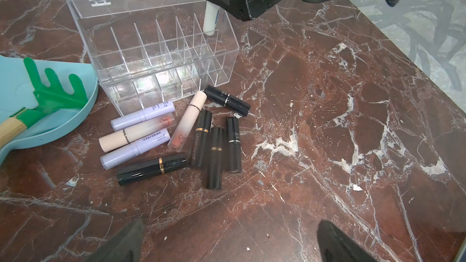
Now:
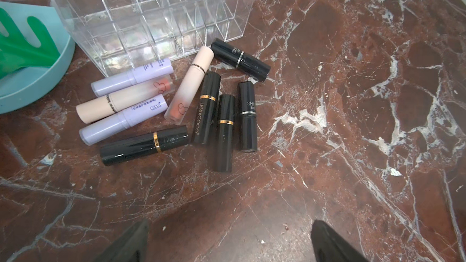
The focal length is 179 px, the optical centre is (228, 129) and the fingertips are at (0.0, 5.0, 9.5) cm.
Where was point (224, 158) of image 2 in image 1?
[215, 178]
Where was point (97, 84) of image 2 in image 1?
[115, 121]
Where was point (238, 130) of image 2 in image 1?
[226, 155]
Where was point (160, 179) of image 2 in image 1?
[163, 197]
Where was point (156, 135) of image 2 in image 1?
[161, 160]
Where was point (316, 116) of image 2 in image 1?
[289, 143]
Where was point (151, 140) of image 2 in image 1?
[157, 164]
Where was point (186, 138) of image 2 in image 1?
[184, 162]
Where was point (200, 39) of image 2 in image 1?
[195, 84]
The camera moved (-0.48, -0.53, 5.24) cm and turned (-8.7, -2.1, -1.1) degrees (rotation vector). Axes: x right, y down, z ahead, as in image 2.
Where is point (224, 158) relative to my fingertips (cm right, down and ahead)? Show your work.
Same point in image 1: (215, 178)
Lens distortion: small
Corrected for the turn = (215, 178) rotated by (8.7, 2.1, 1.1) degrees = (221, 149)
Disparity in y = 149 - 158 = -9 px, too small to triangulate
Depth: about 18.0 cm
Right of the camera = (x - centre x) * depth / focal length = (224 - 228) * 18.0 / 179 = -0.4 cm
Down from the camera = (y - centre y) * depth / focal length = (158 - 129) * 18.0 / 179 = 2.9 cm
Offset = (right, down, depth) - fingertips = (-0.4, 2.9, 18.0) - (0.0, 5.0, 9.5) = (-0.4, -2.1, 8.5) cm
Between the fingers? no
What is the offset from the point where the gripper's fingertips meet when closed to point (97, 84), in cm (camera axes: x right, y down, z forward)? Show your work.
Same point in image 1: (115, 121)
Lens distortion: small
Corrected for the turn = (115, 121) rotated by (8.7, 2.1, 1.1) degrees = (122, 92)
Disparity in x = 122 - 97 = 25 px
Pixels from centre = 122 - 228 = -106 px
Depth = (focal length * move right - pixels from centre * move ahead) / disparity = (179 * (-0.48) - (-106) * 5.24) / 25 = (-85.92 - (-555.44)) / 25 = 469.52 / 25 = 18.8 cm
Right of the camera: about -13.7 cm
Down from the camera: about -4.4 cm
Offset = (right, down, depth) - fingertips = (-13.7, -4.4, 18.8) - (0.0, 5.0, 9.5) = (-13.7, -9.4, 9.3) cm
Between the fingers? no
